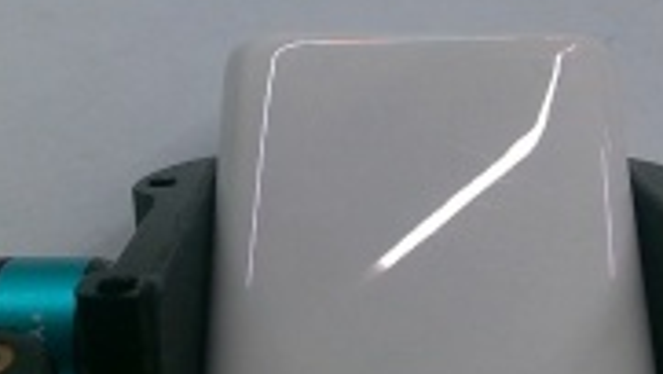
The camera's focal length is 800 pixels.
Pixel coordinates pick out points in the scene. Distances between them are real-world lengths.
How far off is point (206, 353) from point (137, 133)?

Measured in 3D, the distance from point (137, 133) to point (206, 353) is 5.3 cm.

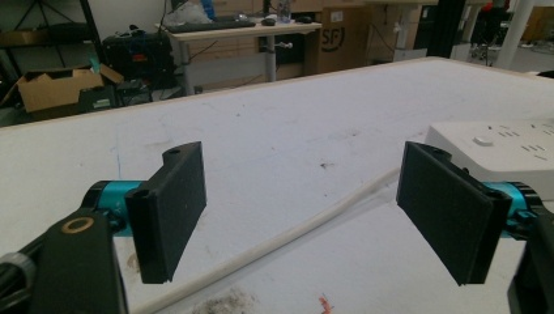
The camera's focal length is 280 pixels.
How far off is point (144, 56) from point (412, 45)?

Measured in 3D, the distance from point (412, 45) to point (144, 56) is 215.6 cm.

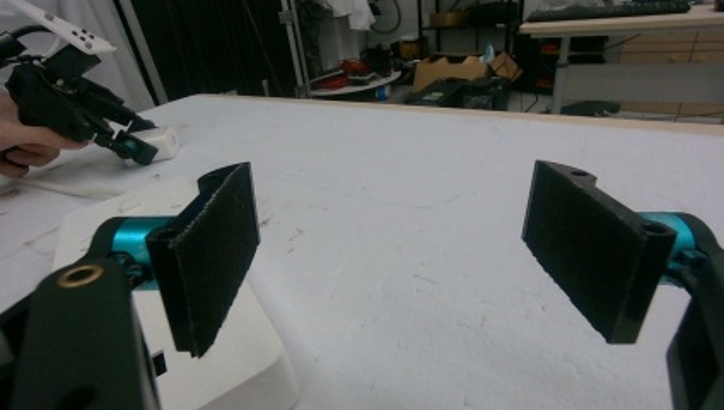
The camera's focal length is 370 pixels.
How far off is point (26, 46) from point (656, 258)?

Measured in 3D, the distance from point (656, 258) to point (26, 46) is 50.0 cm.

